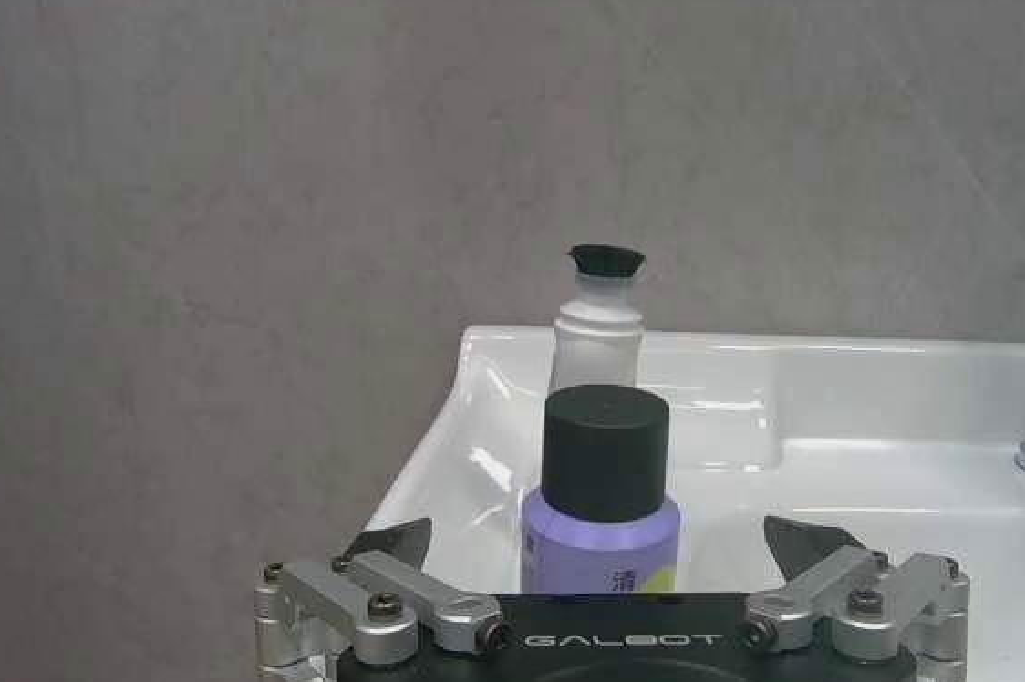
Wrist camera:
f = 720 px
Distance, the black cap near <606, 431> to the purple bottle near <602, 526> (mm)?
Straight line: 25 millimetres.
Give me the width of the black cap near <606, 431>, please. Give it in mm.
It's about 32 millimetres across.
